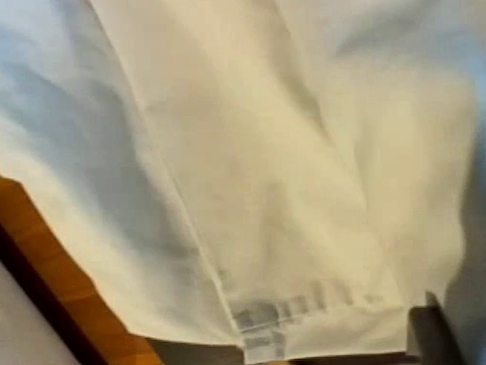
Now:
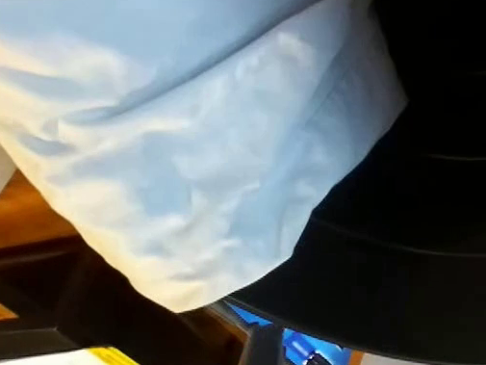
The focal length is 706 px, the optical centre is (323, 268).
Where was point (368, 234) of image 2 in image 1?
out of view
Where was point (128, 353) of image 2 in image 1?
out of view
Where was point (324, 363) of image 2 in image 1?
out of view
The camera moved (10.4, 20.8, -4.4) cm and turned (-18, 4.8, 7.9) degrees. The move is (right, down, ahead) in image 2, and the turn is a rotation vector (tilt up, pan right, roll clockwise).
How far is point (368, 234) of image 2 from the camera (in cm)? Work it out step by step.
In image 1: out of view, so can't triangulate
Depth by eye ≈ 37.1 cm
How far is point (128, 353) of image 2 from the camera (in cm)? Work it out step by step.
In image 1: out of view, so can't triangulate
Depth by eye ≈ 239.7 cm
